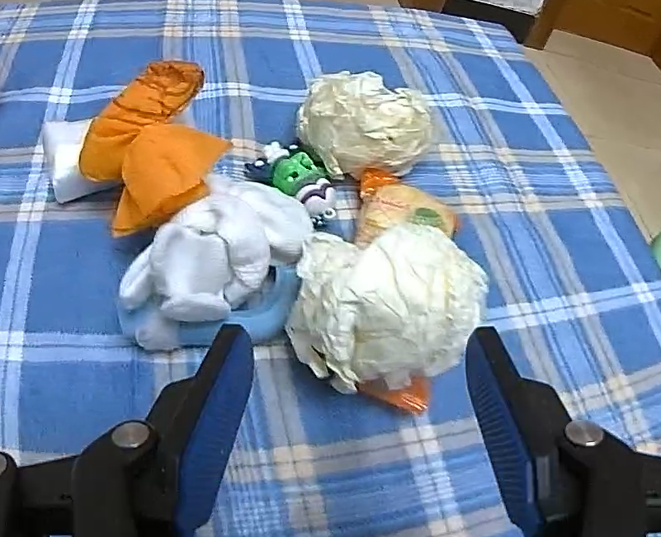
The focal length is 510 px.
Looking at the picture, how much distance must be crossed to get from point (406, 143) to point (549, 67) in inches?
64.32

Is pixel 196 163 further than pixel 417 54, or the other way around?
pixel 417 54

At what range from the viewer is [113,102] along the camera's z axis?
0.588ft

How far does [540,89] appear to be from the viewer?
1.109 feet

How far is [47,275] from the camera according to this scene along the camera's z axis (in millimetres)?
189

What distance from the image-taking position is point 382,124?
8.56 inches

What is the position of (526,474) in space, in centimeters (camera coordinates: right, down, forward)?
(3.1, 3.5, 7.4)

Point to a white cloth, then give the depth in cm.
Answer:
(224, 263), 17.2 cm

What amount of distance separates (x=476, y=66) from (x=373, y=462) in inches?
11.18

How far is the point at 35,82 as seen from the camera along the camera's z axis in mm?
247

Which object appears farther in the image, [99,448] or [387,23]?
[387,23]

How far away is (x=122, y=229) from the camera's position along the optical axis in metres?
0.180

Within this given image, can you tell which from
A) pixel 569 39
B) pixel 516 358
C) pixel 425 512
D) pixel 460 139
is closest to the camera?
pixel 425 512

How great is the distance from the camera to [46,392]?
0.534 feet

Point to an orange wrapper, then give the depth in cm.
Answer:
[158, 139], 17.0 cm

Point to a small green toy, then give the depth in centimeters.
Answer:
(302, 172), 22.4 centimeters

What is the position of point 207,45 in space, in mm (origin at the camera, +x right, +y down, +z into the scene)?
(-80, -139, 293)

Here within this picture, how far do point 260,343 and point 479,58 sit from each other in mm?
277

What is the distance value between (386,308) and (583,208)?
187 millimetres

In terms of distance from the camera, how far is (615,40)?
1.826 m

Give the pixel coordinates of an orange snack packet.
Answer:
[405, 214]
